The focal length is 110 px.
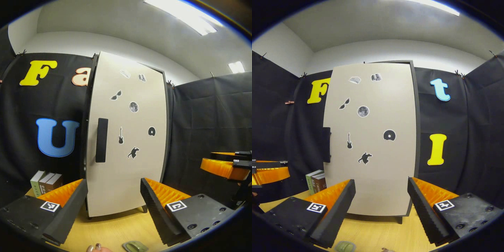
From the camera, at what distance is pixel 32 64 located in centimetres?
55.3

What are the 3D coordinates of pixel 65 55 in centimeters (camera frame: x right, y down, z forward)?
(-53.0, -76.0, 72.6)

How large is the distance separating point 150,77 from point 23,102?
0.87 m

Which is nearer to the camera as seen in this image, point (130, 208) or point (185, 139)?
point (130, 208)

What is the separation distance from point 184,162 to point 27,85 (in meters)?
1.66

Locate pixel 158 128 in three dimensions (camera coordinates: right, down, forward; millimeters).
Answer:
(147, 9, 481)

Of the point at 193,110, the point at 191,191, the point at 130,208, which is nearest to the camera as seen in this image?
the point at 130,208

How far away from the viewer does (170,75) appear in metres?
1.38

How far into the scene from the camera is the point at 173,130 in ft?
4.07

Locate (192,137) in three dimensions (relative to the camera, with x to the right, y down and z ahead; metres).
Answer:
(0.707, 0.139, 1.032)

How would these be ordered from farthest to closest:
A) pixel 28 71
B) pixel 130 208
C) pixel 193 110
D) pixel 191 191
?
pixel 193 110 > pixel 191 191 > pixel 28 71 > pixel 130 208

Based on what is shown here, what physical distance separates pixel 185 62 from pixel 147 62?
0.82 metres

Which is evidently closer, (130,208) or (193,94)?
(130,208)

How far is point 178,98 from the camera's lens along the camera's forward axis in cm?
124.4

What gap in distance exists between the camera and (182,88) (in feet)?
3.96

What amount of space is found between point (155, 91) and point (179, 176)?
107.0 cm

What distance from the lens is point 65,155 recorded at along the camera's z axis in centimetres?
71.3

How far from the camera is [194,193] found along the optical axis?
0.78 meters

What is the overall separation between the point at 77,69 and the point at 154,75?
685mm

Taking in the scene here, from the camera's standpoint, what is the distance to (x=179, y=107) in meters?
1.22

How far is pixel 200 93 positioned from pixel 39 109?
5.031 ft

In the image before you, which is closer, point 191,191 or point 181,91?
point 191,191

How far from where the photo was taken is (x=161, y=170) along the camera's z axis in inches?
19.01
